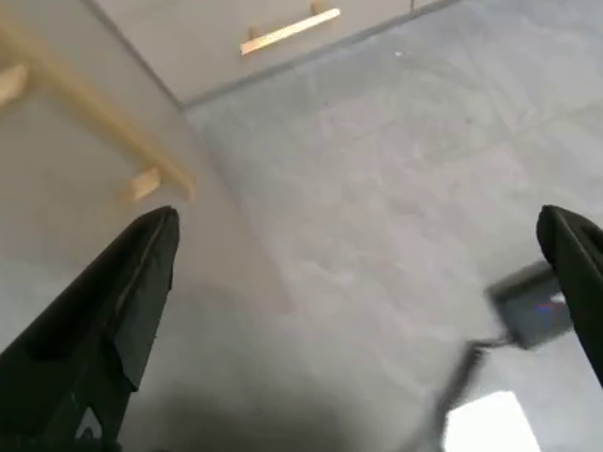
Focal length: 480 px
(1) Estimate, in the real 3D scene, the distance from the spot at [327, 287] to the spot at [325, 29]. Reply in plain English.
Solution: Taking depth into account, the spot at [327, 287] and the spot at [325, 29] are 38.9 cm apart.
(2) please estimate depth for the spot at [534, 281]
Reply in plain English.
Solution: The camera sees the spot at [534, 281] at a depth of 70.7 cm.
(3) Looking at this photo, what's the depth of the spot at [388, 10]? Reply in plain English.
Solution: Looking through the camera, the spot at [388, 10] is about 71.1 cm away.
(4) How far from the spot at [518, 382] is the spot at [594, 310]? Reply in plain English.
Solution: A straight line from the spot at [594, 310] to the spot at [518, 382] would be 66.9 cm long.
